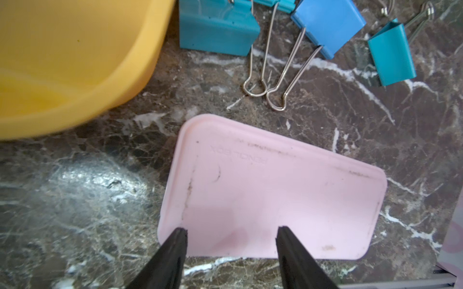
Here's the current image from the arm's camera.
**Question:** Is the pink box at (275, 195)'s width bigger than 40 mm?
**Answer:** yes

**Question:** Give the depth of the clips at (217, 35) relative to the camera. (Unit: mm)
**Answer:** about 105 mm

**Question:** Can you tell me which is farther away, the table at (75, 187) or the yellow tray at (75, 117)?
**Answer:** the table

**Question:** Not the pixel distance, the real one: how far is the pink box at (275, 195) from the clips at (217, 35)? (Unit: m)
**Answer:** about 0.110 m

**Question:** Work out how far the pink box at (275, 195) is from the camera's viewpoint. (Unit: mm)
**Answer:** about 119 mm

